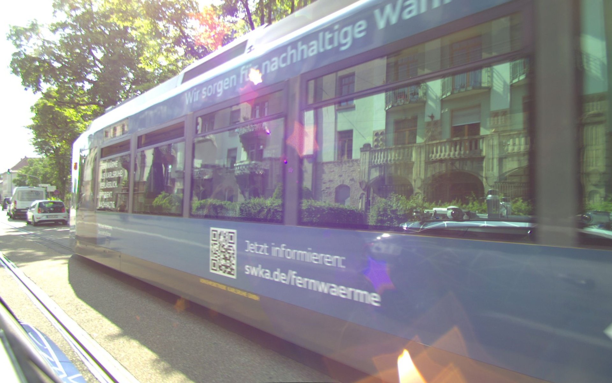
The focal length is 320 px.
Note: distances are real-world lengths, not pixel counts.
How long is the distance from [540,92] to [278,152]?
2.89m

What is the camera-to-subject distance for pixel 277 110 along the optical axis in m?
2.89

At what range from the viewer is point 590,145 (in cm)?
149

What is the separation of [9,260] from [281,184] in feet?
28.6

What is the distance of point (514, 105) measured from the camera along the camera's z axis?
3727mm

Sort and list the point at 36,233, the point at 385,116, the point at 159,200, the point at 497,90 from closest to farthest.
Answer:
the point at 497,90
the point at 385,116
the point at 159,200
the point at 36,233

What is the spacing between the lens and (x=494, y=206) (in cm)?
380

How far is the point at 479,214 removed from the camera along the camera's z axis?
3.89 m

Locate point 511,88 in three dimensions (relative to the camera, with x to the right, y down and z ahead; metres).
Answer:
(2.34, -1.10, 3.54)

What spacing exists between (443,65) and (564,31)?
566 millimetres

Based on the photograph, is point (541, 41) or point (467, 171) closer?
point (541, 41)

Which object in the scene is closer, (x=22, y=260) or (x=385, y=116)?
(x=385, y=116)

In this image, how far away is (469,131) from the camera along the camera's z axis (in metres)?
3.35

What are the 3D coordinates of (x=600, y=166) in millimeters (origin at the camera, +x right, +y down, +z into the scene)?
(1395, -110, 1483)

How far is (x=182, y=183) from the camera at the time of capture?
4.08m

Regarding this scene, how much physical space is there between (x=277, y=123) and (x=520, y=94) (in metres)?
3.77

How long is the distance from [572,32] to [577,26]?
0.42 ft

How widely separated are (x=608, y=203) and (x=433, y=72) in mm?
1126

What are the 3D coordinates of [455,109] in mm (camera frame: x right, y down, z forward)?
(1947, -985, 4007)

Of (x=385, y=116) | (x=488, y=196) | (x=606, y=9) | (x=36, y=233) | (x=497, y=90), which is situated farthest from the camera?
(x=36, y=233)

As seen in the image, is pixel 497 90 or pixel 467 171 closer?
pixel 467 171

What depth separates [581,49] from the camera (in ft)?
4.92

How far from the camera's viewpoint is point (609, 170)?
144cm
